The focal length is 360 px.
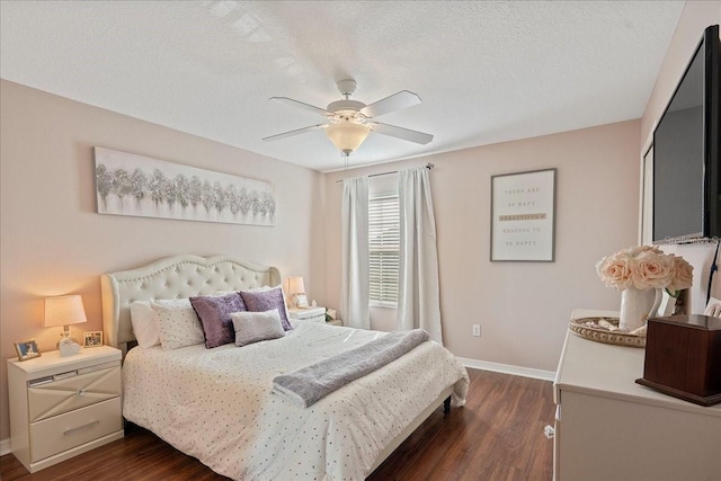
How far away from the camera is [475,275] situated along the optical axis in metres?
4.16

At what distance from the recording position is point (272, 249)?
4535 millimetres

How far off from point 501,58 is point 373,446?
240cm

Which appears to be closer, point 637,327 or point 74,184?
point 637,327

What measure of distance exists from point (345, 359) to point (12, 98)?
295 centimetres

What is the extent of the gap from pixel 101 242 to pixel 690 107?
147 inches

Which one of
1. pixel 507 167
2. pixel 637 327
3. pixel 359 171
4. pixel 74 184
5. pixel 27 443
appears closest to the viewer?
pixel 637 327

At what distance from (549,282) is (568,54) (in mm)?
2297

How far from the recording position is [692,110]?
118 centimetres

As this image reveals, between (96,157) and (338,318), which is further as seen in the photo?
(338,318)

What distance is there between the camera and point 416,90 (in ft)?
8.75

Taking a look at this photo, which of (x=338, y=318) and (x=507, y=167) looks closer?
(x=507, y=167)

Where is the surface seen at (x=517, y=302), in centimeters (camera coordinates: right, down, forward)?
(170, 67, 389)

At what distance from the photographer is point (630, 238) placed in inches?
132

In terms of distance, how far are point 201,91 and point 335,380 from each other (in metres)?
2.25

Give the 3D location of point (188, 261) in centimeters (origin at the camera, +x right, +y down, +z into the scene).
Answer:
(-167, 21, 348)

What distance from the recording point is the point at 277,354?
2.68 metres

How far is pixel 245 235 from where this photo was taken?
4.19m

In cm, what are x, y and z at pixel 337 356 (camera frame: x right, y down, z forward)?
(-16, 80, 247)

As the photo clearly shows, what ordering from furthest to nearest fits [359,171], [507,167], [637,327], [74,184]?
[359,171]
[507,167]
[74,184]
[637,327]

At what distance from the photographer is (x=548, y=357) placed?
372cm

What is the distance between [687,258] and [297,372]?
81.8 inches

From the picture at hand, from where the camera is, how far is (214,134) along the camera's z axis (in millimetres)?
3672
